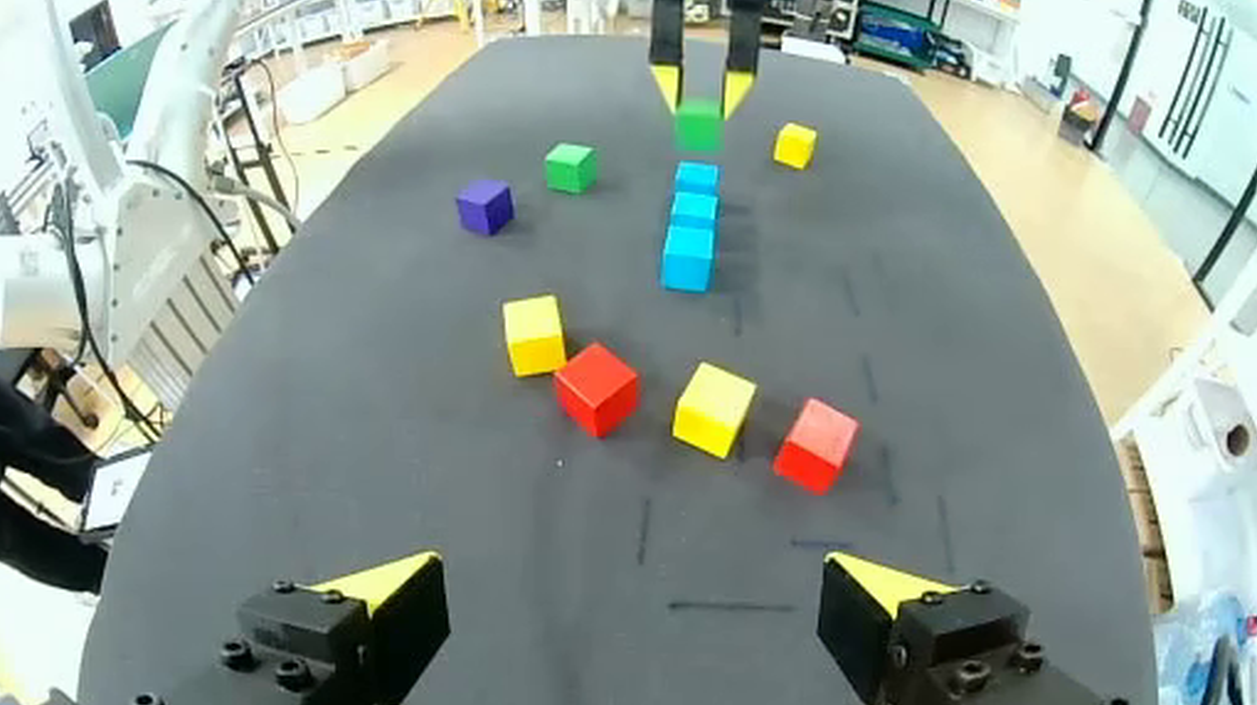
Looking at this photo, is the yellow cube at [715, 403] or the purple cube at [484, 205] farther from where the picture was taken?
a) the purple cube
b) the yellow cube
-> a)
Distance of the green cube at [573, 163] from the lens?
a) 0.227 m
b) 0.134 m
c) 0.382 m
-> c)
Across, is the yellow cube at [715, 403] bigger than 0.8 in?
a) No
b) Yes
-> b)
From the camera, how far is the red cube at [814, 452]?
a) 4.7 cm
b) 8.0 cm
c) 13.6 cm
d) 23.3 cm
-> d)
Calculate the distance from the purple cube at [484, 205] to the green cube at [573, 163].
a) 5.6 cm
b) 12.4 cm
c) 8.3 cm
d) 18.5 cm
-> c)
